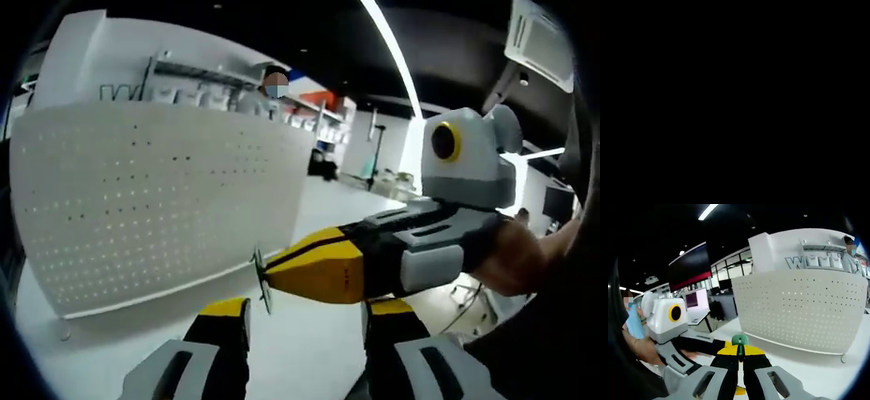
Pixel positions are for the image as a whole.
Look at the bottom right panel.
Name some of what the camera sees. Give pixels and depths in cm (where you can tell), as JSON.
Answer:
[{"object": "white counter", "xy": [821, 375]}, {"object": "mounting plate", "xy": [800, 310], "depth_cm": 28.2}, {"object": "hook assembly", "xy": [739, 343], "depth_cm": 11.9}]

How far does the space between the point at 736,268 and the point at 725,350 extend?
4461mm

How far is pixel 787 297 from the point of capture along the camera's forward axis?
1.010 ft

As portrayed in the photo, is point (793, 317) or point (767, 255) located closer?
point (793, 317)

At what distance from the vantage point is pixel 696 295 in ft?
2.757

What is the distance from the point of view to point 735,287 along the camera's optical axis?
490 mm

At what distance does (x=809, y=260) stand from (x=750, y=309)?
193.9cm

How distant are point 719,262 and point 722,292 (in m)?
2.752

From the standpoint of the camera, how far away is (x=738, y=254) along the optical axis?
12.125 ft

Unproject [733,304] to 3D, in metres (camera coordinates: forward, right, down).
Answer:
(2.402, -0.207, -0.024)

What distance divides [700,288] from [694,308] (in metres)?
0.231

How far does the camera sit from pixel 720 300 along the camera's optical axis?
8.765 feet

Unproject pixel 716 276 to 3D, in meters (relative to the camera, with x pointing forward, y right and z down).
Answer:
(5.066, -1.512, -1.791)

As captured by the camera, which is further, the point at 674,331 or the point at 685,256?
the point at 685,256

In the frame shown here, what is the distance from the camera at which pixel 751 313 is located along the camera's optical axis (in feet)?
1.552

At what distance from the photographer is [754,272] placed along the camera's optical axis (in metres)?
2.678

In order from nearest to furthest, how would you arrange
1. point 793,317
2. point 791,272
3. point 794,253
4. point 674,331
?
point 674,331
point 791,272
point 793,317
point 794,253

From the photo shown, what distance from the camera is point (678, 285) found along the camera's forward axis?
0.737m
